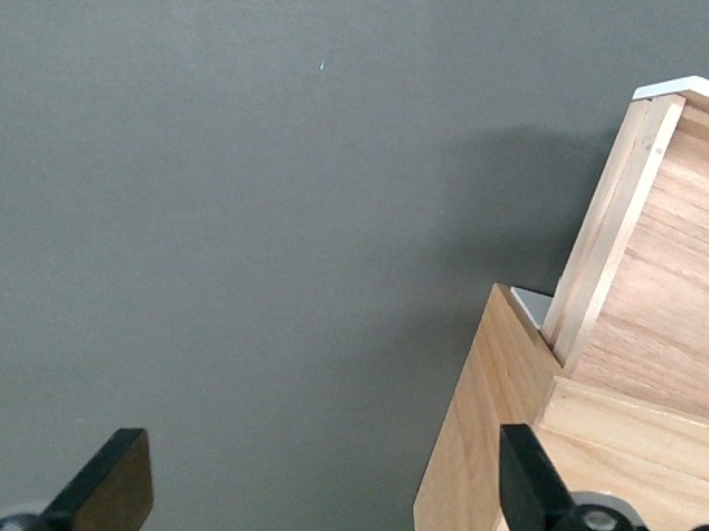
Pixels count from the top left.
Depth to the drawer seen at (700, 310), please. Roughly is fine. Reply in plain English.
That's 444 mm.
Depth to point (471, 400), please. Roughly is fine. Reply in plain English.
That's 534 mm.
Depth to point (246, 36), please. Roughly is fine. Reply in plain English.
That's 515 mm.
Depth to point (31, 202), please. Roughly is fine. Reply in plain English.
That's 565 mm.
